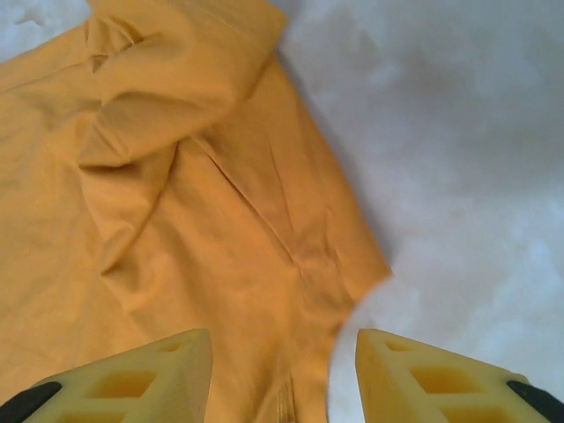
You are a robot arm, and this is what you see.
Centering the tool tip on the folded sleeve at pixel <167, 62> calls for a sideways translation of 60 mm left.
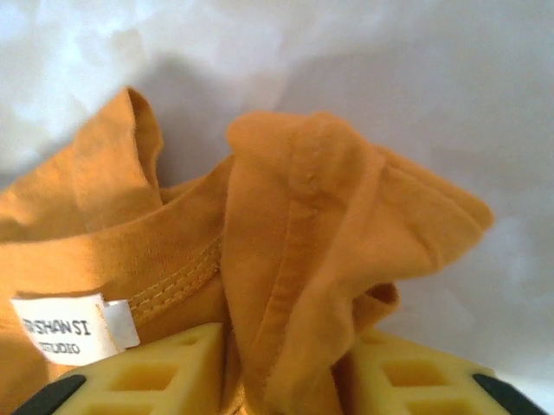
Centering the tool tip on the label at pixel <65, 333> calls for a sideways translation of 53 mm left.
